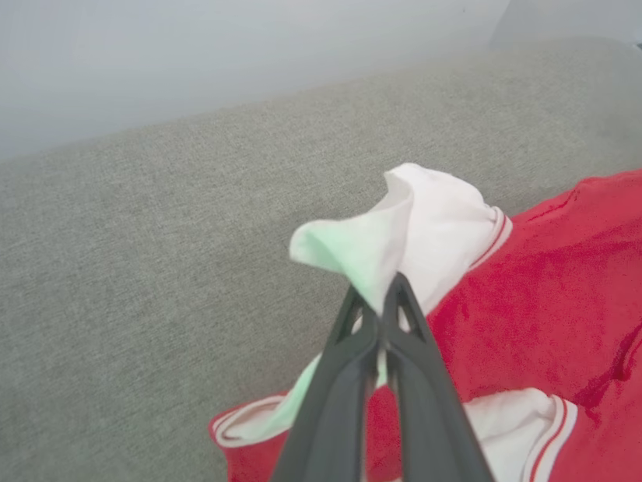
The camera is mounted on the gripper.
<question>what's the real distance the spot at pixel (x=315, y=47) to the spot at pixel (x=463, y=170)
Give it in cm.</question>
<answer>21.3 centimetres</answer>
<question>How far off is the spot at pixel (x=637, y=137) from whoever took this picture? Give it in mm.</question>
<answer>373 millimetres</answer>
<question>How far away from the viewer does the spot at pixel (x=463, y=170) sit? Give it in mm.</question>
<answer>313 millimetres</answer>
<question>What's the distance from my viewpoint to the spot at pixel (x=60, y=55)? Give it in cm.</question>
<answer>32.4 centimetres</answer>
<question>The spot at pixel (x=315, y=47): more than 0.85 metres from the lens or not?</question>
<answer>No</answer>
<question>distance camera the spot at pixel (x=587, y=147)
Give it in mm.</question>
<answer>355 millimetres</answer>
